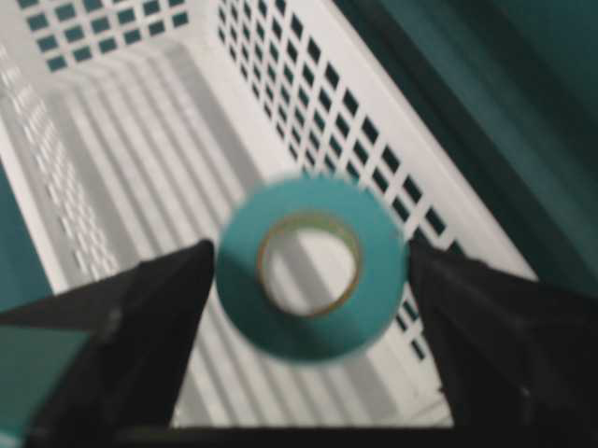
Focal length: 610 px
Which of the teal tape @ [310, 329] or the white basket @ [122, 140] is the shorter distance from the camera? the teal tape
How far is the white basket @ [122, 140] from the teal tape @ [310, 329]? 248 millimeters
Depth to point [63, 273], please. 189 millimeters
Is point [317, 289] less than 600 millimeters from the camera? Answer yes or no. yes
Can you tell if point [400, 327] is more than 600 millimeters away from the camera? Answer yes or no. no
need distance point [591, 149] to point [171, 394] 266 millimeters
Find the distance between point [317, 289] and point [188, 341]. 187 millimeters
